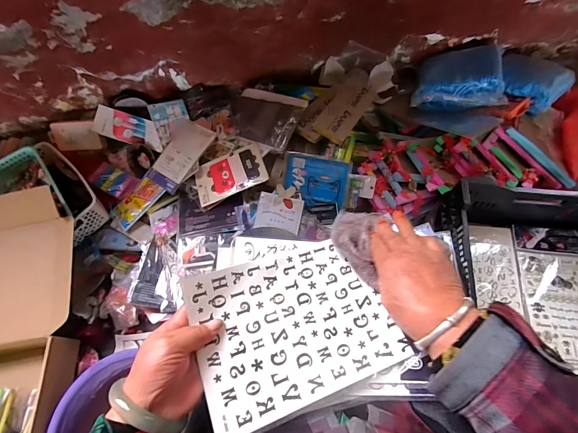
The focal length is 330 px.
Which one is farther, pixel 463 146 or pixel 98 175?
pixel 98 175

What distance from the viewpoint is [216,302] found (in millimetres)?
354

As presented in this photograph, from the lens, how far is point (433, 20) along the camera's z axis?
87.9 centimetres

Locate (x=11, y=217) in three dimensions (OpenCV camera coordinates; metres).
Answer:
(-0.651, 0.003, 0.787)

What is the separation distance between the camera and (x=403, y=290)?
311 mm

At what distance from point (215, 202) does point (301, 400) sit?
0.564 meters

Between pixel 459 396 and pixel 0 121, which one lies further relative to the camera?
pixel 0 121

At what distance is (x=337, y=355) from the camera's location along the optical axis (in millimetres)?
353

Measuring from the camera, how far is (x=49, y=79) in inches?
34.34

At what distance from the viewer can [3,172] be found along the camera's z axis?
874 millimetres

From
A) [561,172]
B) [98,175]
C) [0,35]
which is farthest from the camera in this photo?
[98,175]

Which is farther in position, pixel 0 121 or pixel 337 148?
pixel 0 121

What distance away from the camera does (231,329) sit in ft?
1.145

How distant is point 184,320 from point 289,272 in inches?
4.97

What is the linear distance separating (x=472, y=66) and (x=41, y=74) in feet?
3.750

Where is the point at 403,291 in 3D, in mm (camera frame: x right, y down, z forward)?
(110, 72, 312)

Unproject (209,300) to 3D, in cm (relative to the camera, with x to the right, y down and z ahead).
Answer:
(-8.4, 9.0, 35.1)

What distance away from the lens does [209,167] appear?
841mm

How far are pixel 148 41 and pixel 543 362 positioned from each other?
0.955 metres

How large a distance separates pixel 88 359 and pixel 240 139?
0.642 meters

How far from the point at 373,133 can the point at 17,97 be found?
0.969 metres

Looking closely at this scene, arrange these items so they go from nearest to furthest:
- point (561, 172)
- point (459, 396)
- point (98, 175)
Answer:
point (459, 396)
point (561, 172)
point (98, 175)

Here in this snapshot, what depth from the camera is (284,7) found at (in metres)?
0.783
